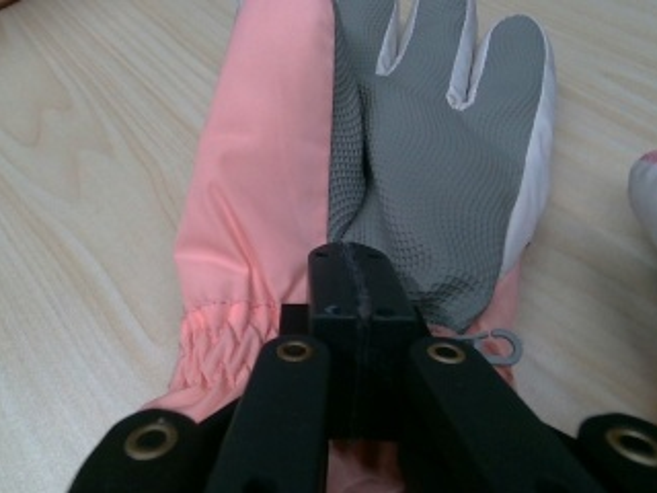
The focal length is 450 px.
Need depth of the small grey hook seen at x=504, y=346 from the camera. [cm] It's 10.8 centimeters away.
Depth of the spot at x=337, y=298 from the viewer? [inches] I'd estimate 3.3 inches.
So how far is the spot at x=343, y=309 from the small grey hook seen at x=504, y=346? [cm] approx 5.0 centimeters
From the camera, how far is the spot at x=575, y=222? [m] Looks like 0.146 meters.
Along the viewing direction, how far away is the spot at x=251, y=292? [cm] It's about 11.0 centimeters away.
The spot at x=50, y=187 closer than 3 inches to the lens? nope
